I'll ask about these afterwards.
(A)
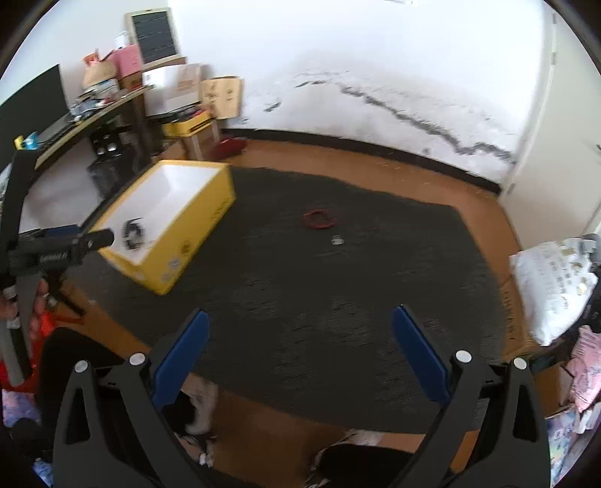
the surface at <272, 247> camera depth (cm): 47.5
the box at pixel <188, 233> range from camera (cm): 42.9
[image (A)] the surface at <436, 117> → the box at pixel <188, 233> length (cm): 167.0
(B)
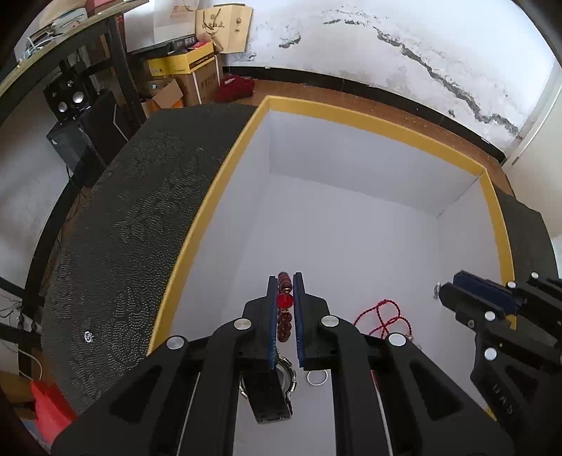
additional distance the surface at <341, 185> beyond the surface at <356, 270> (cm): 3.8
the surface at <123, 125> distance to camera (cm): 64.9
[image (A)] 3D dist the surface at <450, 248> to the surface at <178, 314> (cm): 61.0
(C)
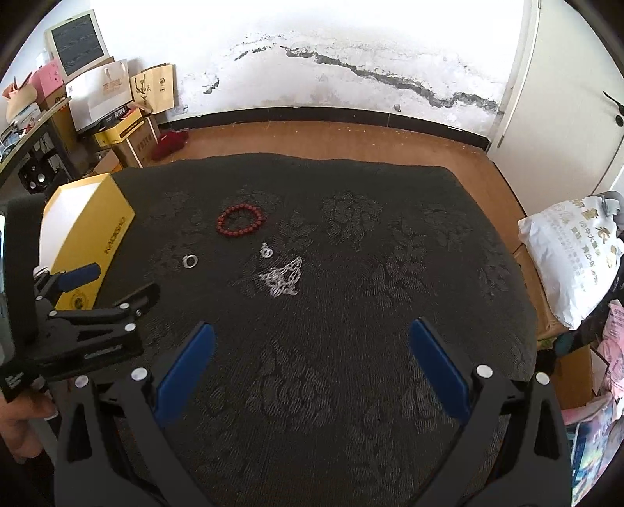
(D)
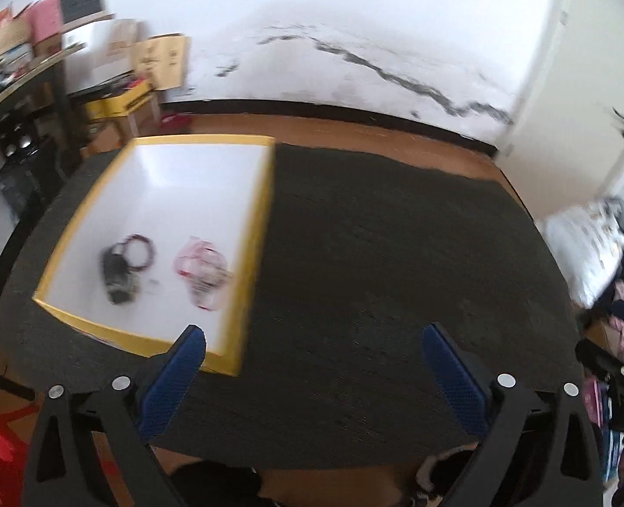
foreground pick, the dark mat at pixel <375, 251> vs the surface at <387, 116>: dark mat at pixel <375, 251>
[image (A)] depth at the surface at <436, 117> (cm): 122.5
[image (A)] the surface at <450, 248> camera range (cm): 47.5
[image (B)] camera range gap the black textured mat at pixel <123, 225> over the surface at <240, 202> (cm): 5.2
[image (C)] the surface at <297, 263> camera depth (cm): 29.9
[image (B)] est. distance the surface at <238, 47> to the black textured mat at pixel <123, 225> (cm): 130.4
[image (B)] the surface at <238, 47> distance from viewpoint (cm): 93.8
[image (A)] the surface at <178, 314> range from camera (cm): 37.2
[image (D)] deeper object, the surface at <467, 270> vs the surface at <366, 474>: surface at <366, 474>
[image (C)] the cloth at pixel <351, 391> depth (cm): 21.7
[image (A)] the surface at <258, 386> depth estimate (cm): 30.0
